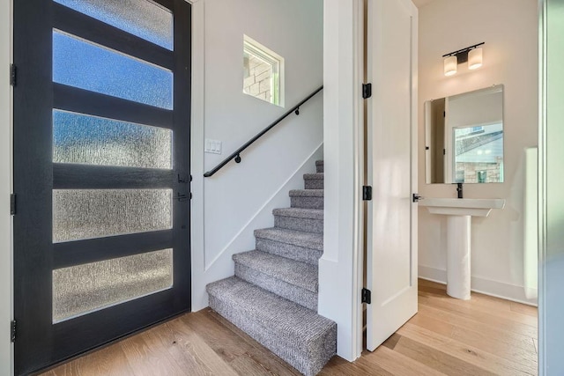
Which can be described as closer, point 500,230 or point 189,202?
point 189,202

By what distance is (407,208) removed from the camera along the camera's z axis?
1.80m

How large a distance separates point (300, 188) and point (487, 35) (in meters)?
2.33

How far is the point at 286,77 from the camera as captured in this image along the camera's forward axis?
2783mm

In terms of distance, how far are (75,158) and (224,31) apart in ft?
5.14

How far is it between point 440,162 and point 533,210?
827 millimetres

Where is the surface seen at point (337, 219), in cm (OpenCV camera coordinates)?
(33, 19, 144)

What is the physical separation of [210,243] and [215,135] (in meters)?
0.91

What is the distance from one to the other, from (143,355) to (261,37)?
2.82 metres

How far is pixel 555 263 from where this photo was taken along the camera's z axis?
766 millimetres

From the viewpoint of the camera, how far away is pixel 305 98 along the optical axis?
2998 mm

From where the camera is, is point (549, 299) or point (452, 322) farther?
point (452, 322)

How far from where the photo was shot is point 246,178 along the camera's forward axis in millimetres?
2289

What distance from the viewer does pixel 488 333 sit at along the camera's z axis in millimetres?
1615

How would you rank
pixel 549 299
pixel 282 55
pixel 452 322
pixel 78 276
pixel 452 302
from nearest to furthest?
1. pixel 549 299
2. pixel 78 276
3. pixel 452 322
4. pixel 452 302
5. pixel 282 55

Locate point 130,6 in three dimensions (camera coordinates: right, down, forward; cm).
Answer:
(-103, -123, 162)

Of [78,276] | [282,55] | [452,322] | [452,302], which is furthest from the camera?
[282,55]

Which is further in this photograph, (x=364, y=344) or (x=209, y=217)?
(x=209, y=217)

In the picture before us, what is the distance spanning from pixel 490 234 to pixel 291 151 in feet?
6.94

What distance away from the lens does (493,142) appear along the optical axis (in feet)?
7.38

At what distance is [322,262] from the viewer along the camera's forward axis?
148 centimetres

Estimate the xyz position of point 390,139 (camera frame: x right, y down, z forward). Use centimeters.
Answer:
(73, -32, 159)

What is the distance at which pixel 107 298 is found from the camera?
1.51 metres
